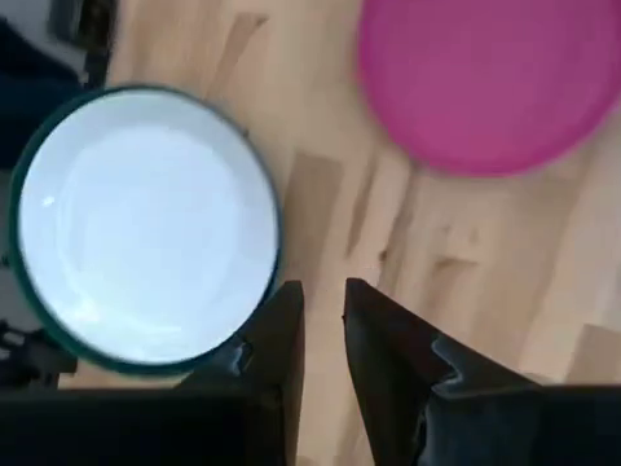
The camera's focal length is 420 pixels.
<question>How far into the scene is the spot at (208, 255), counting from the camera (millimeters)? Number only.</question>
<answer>371</answer>
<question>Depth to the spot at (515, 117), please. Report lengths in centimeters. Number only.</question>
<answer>34.0</answer>
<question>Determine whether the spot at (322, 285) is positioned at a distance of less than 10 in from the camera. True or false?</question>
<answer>false</answer>
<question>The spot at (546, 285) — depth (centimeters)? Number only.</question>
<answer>35.6</answer>
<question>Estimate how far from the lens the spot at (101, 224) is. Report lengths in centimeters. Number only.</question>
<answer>37.7</answer>
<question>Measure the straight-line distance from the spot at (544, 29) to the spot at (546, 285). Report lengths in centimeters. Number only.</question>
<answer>20.3</answer>
